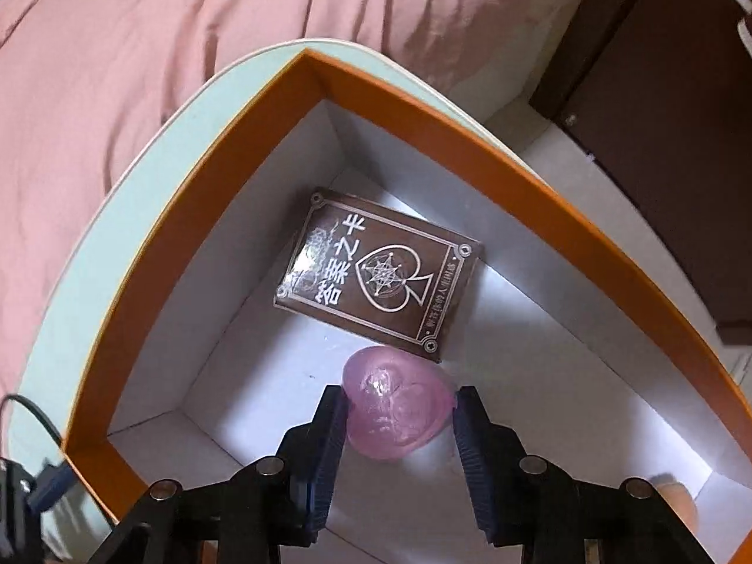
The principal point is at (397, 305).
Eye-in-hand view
What are the coordinates, in meters, of the round tan fuzzy plush toy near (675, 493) in a camera-centered frame with axes x right, y down, z forward?
(0.134, 0.091, 0.118)
Along the camera axes (x right, y down, z forward), how far is the brown card pack from the camera in each direction? Give signed values in meters.
(-0.008, -0.011, 0.111)
